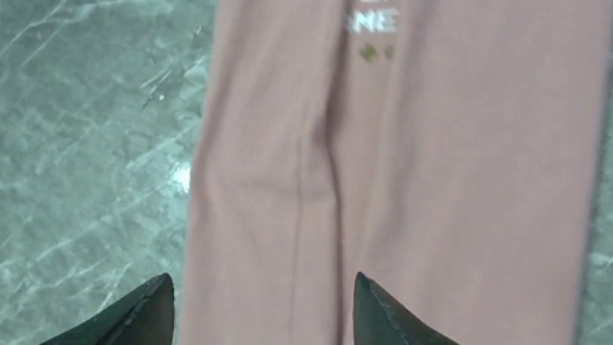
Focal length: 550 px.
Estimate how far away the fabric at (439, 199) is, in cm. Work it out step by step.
True span ≈ 25.0 cm
Edges: (192, 170), (589, 218)
Span in the image = sqrt((589 - 192)^2 + (218 - 170)^2) = 400 px
Depth = focal length * true span / span in the image = 550 * 25.0 / 400 = 34.4 cm
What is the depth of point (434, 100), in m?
0.322
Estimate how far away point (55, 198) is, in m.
0.452
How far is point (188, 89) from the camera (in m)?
0.404
